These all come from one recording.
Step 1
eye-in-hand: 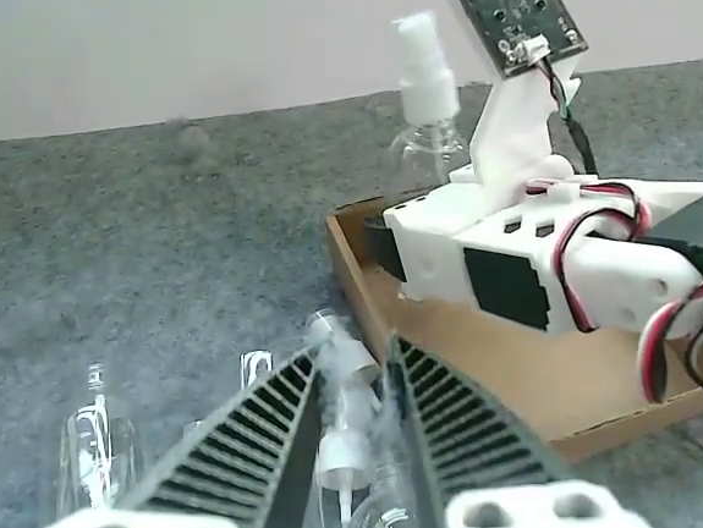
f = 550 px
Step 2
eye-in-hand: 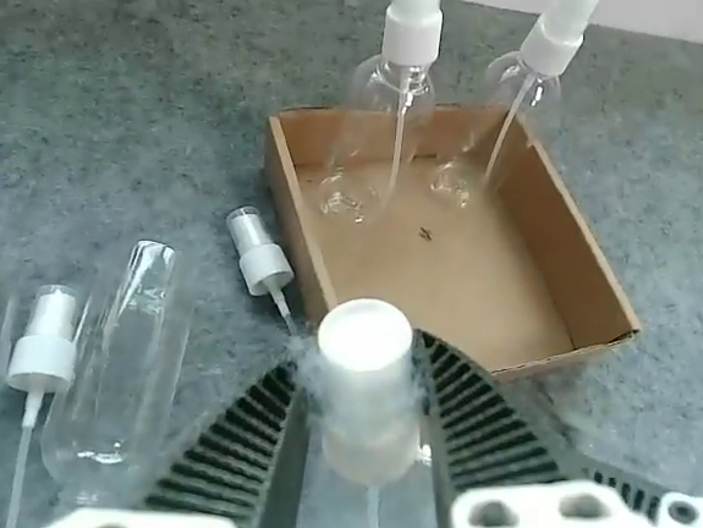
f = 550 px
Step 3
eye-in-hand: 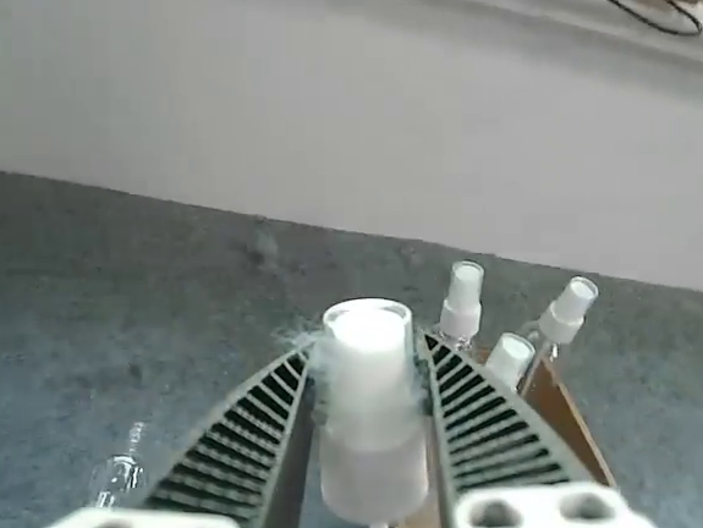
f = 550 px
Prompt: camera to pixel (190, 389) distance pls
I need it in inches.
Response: about 14.8 in

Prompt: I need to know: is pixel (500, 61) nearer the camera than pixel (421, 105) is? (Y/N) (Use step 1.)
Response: Y

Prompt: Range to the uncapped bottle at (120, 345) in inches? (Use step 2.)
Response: about 9.2 in

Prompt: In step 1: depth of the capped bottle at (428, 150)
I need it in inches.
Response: about 9.7 in

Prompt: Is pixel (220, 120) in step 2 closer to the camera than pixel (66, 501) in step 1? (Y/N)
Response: N

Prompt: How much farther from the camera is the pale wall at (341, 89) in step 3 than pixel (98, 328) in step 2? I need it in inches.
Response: 8.8 in

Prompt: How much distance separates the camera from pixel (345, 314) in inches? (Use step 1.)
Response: about 11.7 in

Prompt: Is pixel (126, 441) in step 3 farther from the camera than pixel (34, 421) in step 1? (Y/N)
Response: Y

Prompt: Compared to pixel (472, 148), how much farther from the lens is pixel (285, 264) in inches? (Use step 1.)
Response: about 4.7 in

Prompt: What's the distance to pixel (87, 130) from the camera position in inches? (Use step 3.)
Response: about 18.9 in

